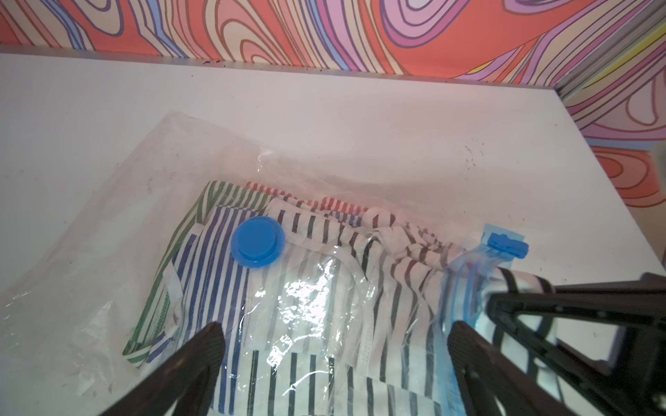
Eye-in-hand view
Please estimate how far pixel [361, 108] lies from pixel [294, 127]. Give it in inches. Answer: About 5.0 in.
Please estimate how far pixel [449, 51] lies from pixel [276, 278]. Give it in inches. Answer: About 19.9 in.
Please estimate how far pixel [248, 388] lies from pixel [217, 41]. Give it in inches. Answer: About 18.2 in.
In this picture, how far from the camera is pixel [361, 108]? Give it in inches. Answer: About 16.0 in.
Estimate the distance from the camera to pixel [217, 41]. Give it in inches. Answer: About 15.3 in.
Tell me how far into the scene pixel [276, 278] sits, measured from the camera. Give it in inches. Answer: About 9.2 in.
